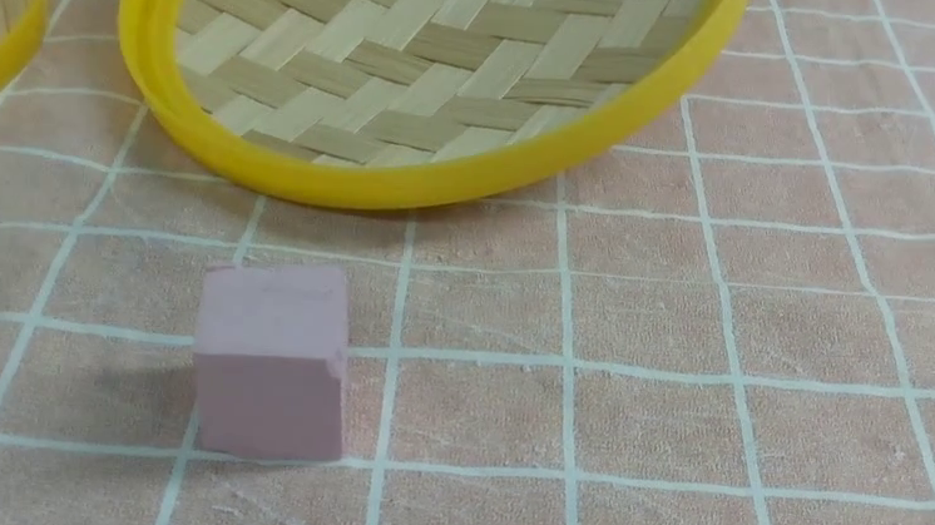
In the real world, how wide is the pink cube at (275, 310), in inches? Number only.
1.3
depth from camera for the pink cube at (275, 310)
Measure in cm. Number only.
27.1
